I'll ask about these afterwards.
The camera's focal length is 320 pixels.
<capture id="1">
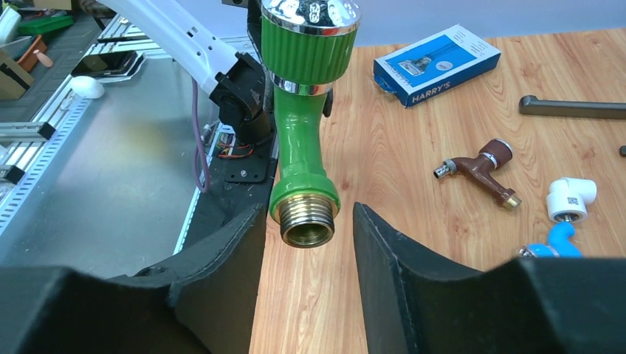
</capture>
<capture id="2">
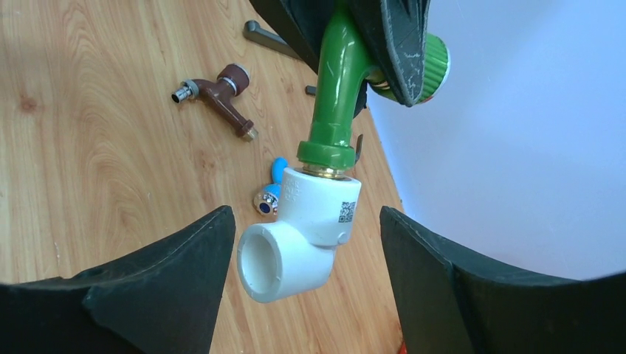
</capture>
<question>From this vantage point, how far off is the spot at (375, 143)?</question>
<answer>It's roughly 68.8 cm from the lens.</answer>
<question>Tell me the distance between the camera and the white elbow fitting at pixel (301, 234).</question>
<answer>The depth is 13.6 cm.</answer>
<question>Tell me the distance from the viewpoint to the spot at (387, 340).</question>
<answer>Depth: 51.0 cm.</answer>
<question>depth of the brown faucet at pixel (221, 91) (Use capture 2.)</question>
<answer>40.3 cm, roughly.</answer>
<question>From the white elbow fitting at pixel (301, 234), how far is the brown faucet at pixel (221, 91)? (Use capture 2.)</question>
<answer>Estimated: 31.8 cm.</answer>
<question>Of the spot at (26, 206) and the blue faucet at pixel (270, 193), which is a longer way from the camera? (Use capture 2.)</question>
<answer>The blue faucet at pixel (270, 193) lies farther out.</answer>
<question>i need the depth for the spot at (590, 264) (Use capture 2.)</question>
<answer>Its depth is about 50.8 cm.</answer>
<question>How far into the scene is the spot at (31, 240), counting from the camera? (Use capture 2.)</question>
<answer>Maybe 25.0 cm.</answer>
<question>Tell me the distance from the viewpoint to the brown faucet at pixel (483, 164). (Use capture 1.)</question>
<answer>44.2 cm from the camera.</answer>
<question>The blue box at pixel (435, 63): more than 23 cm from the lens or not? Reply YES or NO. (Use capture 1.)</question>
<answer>YES</answer>
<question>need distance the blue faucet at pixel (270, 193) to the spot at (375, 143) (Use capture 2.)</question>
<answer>Estimated: 36.2 cm.</answer>
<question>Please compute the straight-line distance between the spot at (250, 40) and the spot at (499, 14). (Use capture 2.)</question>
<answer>Somewhere around 44.2 cm.</answer>
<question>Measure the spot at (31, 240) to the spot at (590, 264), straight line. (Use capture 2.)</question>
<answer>It comes to 72.9 cm.</answer>
